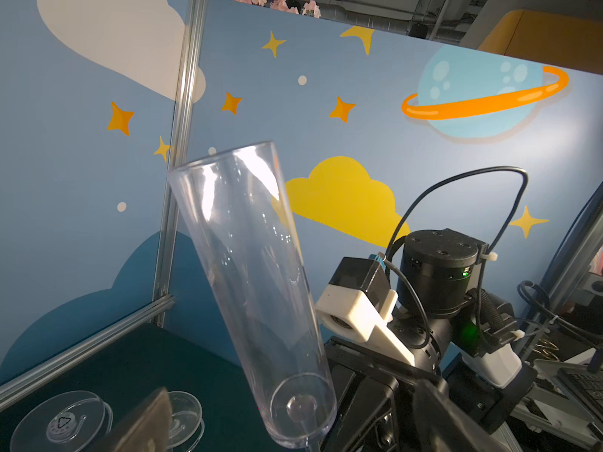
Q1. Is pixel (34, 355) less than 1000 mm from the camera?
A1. Yes

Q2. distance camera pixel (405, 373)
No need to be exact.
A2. 18 cm

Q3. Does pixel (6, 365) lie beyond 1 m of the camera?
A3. No

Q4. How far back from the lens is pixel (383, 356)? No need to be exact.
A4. 19 cm

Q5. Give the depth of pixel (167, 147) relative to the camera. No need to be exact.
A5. 72 cm

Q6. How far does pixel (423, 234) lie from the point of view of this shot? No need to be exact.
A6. 26 cm

